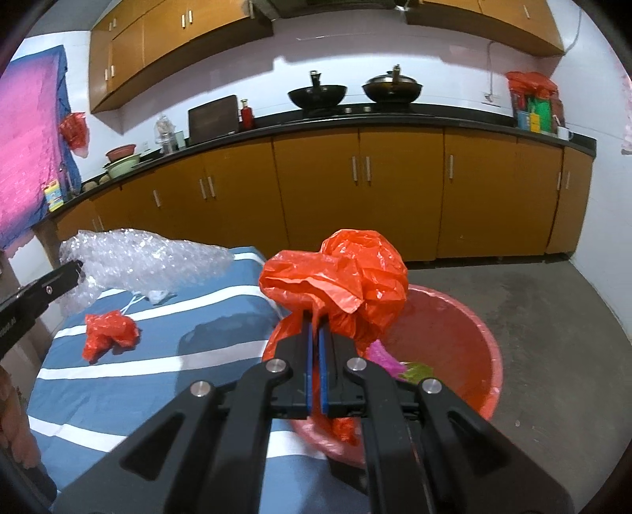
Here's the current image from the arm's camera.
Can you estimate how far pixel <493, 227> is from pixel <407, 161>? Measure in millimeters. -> 584mm
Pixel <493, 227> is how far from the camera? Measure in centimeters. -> 99.8cm
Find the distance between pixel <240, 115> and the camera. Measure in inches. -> 55.5in
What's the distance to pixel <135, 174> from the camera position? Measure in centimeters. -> 115.6cm
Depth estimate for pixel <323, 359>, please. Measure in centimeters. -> 8.5cm
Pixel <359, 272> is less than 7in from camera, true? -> Yep
